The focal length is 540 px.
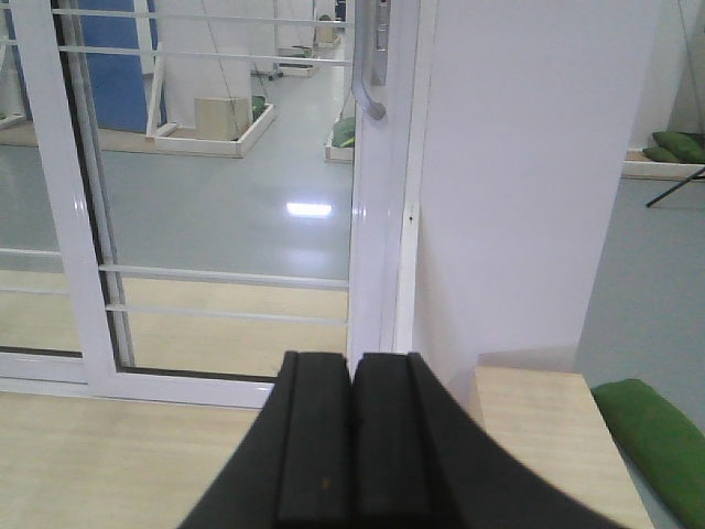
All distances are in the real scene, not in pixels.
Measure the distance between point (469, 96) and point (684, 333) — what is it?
1.192 metres

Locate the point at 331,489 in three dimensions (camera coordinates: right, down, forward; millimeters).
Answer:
(-3, 33, 75)

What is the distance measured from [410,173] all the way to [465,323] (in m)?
0.378

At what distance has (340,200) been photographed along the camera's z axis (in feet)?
3.862

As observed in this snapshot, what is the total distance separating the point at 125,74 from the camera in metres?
1.093

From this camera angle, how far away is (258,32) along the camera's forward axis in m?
1.047

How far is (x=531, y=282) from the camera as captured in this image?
120.8 cm

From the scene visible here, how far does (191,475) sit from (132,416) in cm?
24.7

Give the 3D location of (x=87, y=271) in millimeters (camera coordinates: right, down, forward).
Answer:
(-596, 56, 1247)

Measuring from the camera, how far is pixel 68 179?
1.168 metres

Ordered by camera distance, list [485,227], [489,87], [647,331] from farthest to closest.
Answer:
[647,331]
[485,227]
[489,87]

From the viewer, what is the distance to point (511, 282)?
1211mm

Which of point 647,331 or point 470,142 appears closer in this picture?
point 470,142

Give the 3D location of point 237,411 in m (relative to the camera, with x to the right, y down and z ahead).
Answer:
(-0.275, 0.402, 1.336)

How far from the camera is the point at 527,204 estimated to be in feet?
3.739

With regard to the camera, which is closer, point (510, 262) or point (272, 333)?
point (510, 262)

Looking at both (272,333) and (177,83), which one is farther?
(272,333)

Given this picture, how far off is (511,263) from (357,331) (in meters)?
0.382

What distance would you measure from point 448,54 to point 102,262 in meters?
0.878

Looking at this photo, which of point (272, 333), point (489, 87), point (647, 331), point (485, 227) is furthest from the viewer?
point (647, 331)

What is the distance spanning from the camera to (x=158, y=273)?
1.254 m

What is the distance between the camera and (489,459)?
3.12 inches

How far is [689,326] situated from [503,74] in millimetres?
1216
